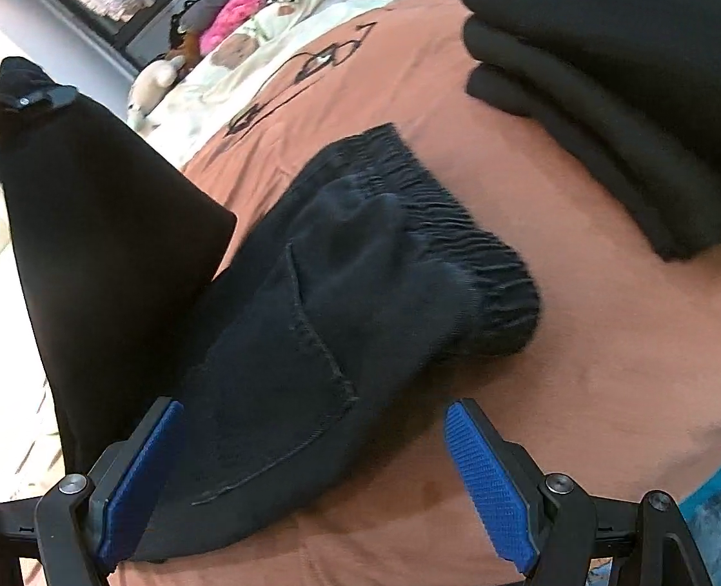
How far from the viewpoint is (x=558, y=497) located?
0.063 meters

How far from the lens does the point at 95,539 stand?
48 mm

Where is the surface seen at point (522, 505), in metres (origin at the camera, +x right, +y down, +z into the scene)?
(0.031, 0.038, 0.063)

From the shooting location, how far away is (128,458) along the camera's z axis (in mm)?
69

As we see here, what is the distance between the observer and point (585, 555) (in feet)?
0.156

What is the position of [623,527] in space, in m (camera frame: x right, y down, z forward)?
(0.052, 0.044, 0.055)

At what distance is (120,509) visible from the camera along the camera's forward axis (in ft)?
0.184

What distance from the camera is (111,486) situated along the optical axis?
59mm

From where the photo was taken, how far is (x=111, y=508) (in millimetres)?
54

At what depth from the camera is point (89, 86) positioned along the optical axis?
3.791ft
